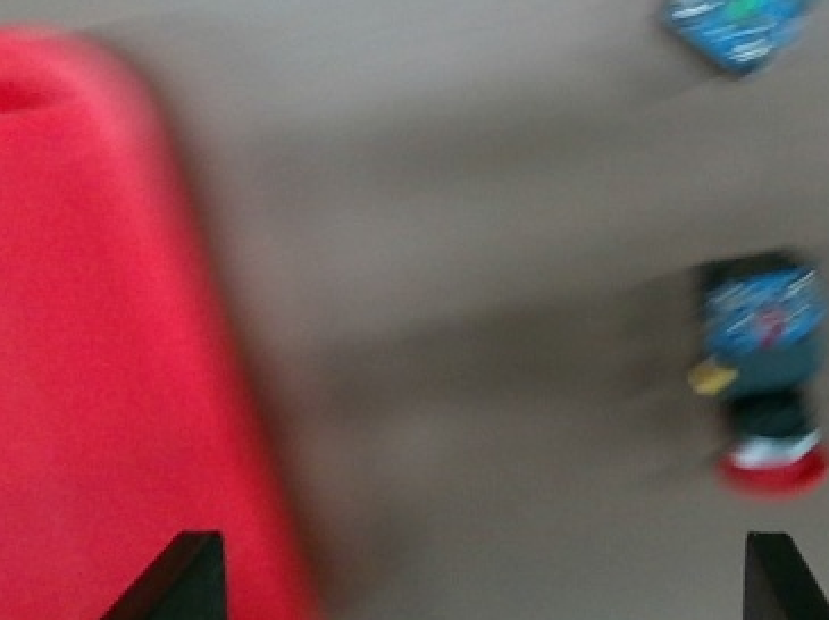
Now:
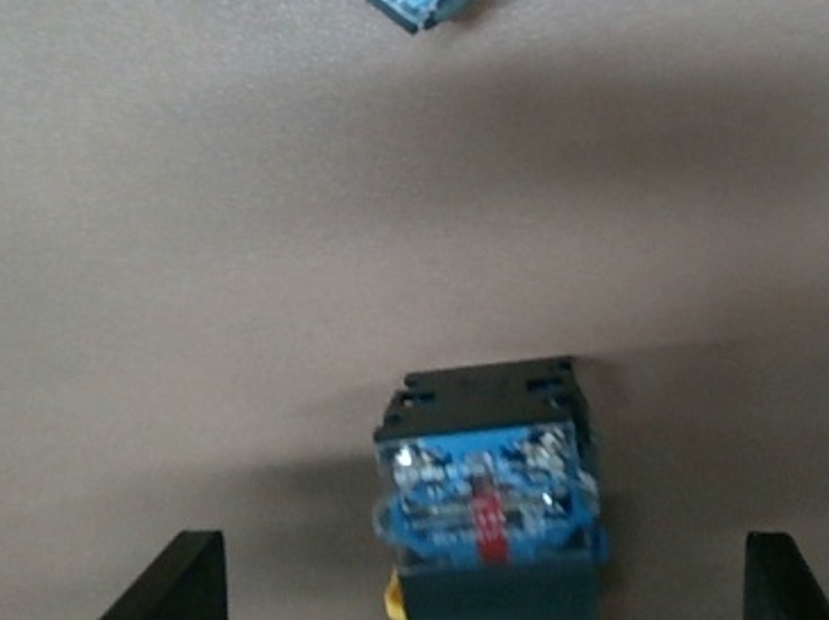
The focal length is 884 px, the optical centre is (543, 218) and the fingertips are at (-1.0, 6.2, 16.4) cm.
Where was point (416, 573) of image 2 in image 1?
[726, 359]
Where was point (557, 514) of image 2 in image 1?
[800, 322]
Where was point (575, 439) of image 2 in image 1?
[811, 281]
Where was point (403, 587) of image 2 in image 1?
[717, 366]
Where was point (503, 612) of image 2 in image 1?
[771, 375]
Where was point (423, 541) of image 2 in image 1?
[731, 341]
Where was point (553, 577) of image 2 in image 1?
[796, 357]
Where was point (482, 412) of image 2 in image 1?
[769, 268]
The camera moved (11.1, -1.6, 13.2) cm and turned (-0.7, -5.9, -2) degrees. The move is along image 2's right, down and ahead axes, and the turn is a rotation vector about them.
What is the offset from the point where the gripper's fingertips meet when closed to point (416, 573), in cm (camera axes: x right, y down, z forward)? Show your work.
Same point in image 1: (726, 359)
Lens distortion: small
Without the rotation = (726, 359) rotated by (0.7, 5.9, 2) degrees = (818, 360)
Disparity in x = 818 − 416 = 402 px
Pixels from centre = 818 − 543 = 275 px
Depth = (focal length × move right − pixels from centre × move ahead) / disparity = (884 × 11.1 − 275 × 13.2) / 402 = (9812.4 − 3630) / 402 = 6182.4 / 402 = 15.4 cm
Right of the camera = (x − centre x) × depth / focal length = (416 − 543) × 15.4 / 884 = -2.2 cm
Down from the camera = (y − centre y) × depth / focal length = (573 − 218) × 15.4 / 884 = 6.2 cm
Offset = (right, down, depth) − fingertips = (-2.2, 6.2, 15.4) − (-1.0, 6.2, 16.4) = (-1.2, 0.0, -1.0) cm
Between the fingers? yes
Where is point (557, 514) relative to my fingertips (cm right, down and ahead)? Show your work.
Same point in image 1: (800, 322)
Lens distortion: small
Without the rotation = (800, 322) rotated by (0.7, 5.9, 2) degrees = (898, 325)
Disparity in x = 898 − 557 = 341 px
Pixels from centre = 898 − 543 = 355 px
Depth = (focal length × move right − pixels from centre × move ahead) / disparity = (884 × 11.1 − 355 × 13.2) / 341 = (9812.4 − 4686) / 341 = 5126.4 / 341 = 15.0 cm
Right of the camera = (x − centre x) × depth / focal length = (557 − 543) × 15.0 / 884 = 0.2 cm
Down from the camera = (y − centre y) × depth / focal length = (514 − 218) × 15.0 / 884 = 5.0 cm
Offset = (right, down, depth) − fingertips = (0.2, 5.0, 15.0) − (-1.0, 6.2, 16.4) = (1.2, -1.2, -1.4) cm
Between the fingers? maybe
